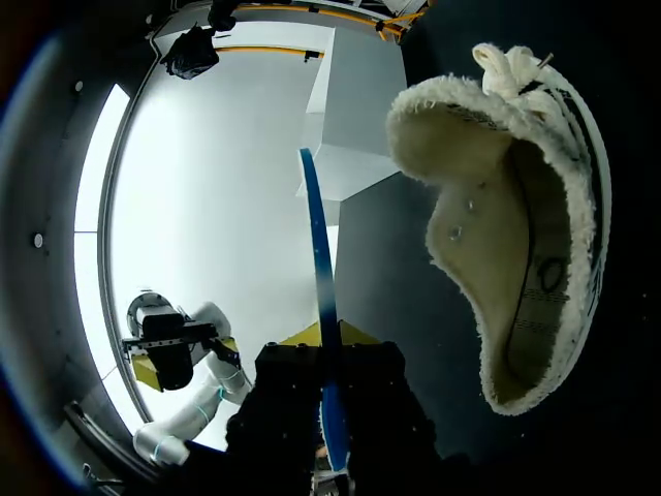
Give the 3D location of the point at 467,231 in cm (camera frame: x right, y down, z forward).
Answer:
(7.7, -0.8, 10.7)

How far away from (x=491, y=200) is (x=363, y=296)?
1.248ft

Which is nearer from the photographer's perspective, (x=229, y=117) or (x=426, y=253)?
(x=426, y=253)

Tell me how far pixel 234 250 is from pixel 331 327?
1.404 metres

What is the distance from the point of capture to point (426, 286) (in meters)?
0.257

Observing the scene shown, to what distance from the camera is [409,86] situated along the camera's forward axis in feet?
0.932

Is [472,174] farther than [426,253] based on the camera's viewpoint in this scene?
No

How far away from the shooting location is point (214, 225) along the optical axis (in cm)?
129.0

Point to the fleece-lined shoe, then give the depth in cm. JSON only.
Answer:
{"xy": [516, 258], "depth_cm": 10.0}

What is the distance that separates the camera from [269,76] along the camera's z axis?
48.31 inches

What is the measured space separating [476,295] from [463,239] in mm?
35

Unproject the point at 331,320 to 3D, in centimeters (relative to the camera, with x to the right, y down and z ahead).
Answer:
(-0.1, 3.7, 10.2)

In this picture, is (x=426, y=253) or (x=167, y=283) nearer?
(x=426, y=253)

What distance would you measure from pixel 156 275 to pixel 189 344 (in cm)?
143.0

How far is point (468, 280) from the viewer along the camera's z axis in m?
0.108

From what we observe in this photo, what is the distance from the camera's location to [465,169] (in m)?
0.093

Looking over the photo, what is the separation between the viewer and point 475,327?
0.169m

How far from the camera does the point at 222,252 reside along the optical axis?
4.333 ft

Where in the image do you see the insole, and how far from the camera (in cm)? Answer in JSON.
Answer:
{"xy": [317, 239], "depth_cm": 12.0}
